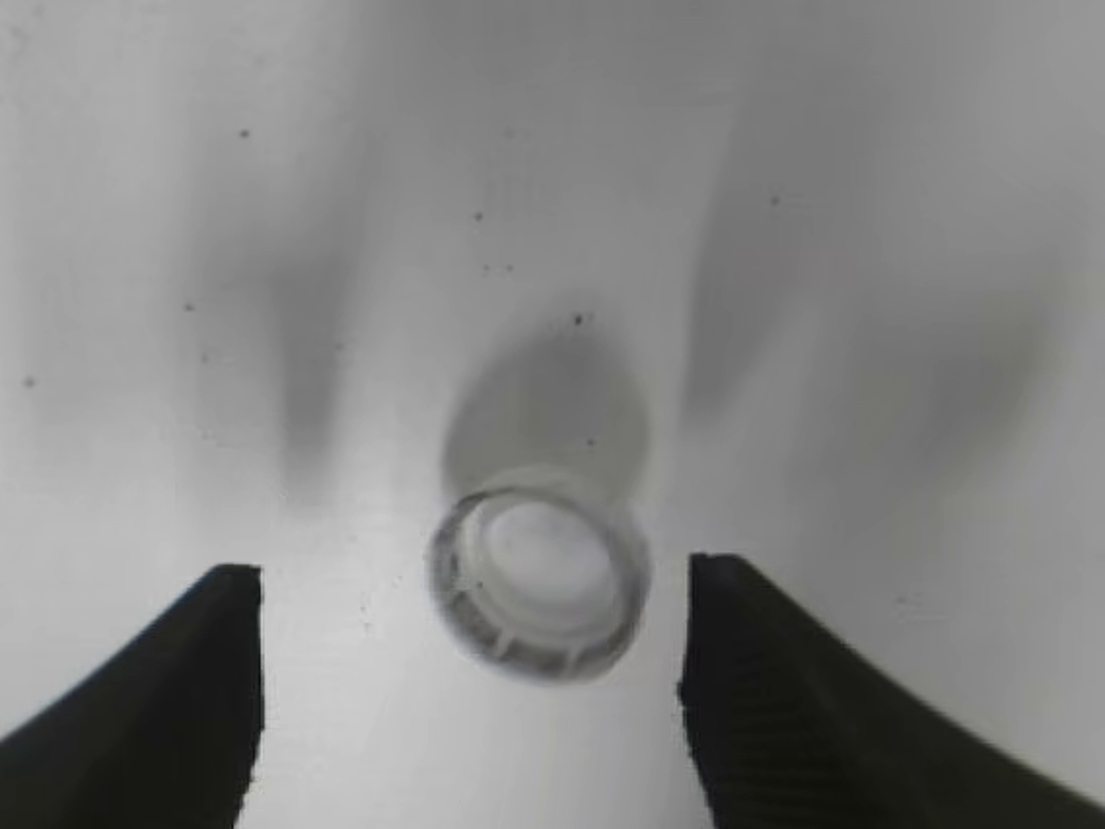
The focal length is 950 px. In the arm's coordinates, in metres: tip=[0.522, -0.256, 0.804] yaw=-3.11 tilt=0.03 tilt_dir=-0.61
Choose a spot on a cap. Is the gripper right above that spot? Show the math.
Cap: pixel (539, 576)
Going straight down, the gripper lands at: (478, 543)
Error right in the picture ~ 0.009 m
Error up in the picture ~ -0.006 m
Picture right, in the arm's axes = (cos(yaw), sin(yaw)) = (cos(-3.11), sin(-3.11)) = (-1.000, -0.032)
Picture up, in the arm's axes = (-sin(yaw), cos(yaw)) = (0.032, -1.000)
Move = error right * picture right + error up * picture up = 0.009 * (-1.000, -0.032) + (-0.006) * (0.032, -1.000) = (-0.009, 0.006) m
Goal = tip + move = (0.522, -0.256) + (-0.009, 0.006) = (0.513, -0.250) m
Length of the move = sqrt((-0.009)**2 + 0.006**2) = 0.011 m
Lined up (within 0.02 m)? 0.011 < 0.02, so yes
